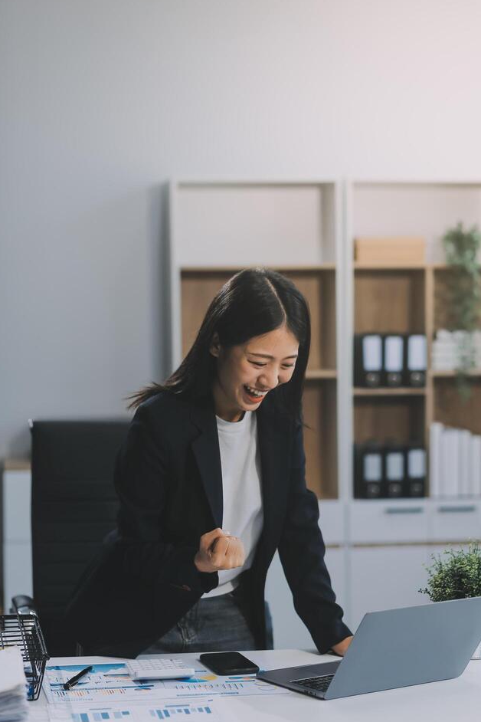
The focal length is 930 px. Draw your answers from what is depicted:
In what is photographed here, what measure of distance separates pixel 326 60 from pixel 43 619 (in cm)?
300

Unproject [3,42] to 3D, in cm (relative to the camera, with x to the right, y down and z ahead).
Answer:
(-107, -144, 422)

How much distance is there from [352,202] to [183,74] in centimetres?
99

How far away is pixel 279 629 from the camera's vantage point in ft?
13.0

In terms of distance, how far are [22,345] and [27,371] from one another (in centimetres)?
12

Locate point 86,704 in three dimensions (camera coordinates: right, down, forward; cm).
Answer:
(-27, 59, 161)

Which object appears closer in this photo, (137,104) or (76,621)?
(76,621)

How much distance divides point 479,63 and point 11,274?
2.46 metres

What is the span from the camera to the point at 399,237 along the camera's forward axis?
442 centimetres

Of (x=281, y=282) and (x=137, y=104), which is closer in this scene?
(x=281, y=282)

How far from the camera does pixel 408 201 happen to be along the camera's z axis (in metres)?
4.47

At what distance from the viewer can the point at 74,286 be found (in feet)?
14.1

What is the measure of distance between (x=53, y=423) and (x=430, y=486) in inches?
82.7

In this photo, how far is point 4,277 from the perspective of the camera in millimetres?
4259

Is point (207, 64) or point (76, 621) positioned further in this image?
point (207, 64)

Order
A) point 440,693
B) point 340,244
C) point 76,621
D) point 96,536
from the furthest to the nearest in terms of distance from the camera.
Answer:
1. point 340,244
2. point 96,536
3. point 76,621
4. point 440,693

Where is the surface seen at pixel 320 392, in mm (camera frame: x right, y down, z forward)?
(375, 149, 4370)

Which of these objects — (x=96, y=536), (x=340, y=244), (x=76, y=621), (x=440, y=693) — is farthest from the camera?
(x=340, y=244)

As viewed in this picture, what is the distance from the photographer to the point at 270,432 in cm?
214

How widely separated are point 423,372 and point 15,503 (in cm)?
186

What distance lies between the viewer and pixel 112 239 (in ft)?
14.2

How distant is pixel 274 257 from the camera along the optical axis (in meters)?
4.40

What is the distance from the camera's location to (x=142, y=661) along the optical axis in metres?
1.85
